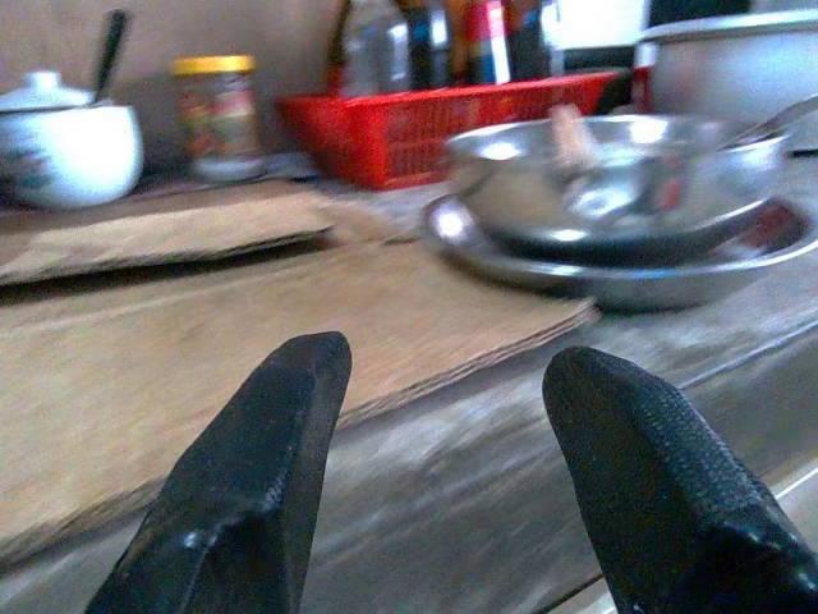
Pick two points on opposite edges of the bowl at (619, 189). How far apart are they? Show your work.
Real size ≈ 12.6 cm
Edges: (453, 189), (773, 189)
Apparent size = 773 − 453 = 320 px
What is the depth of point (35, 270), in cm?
25.9
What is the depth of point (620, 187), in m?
0.18
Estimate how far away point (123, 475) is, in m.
0.13
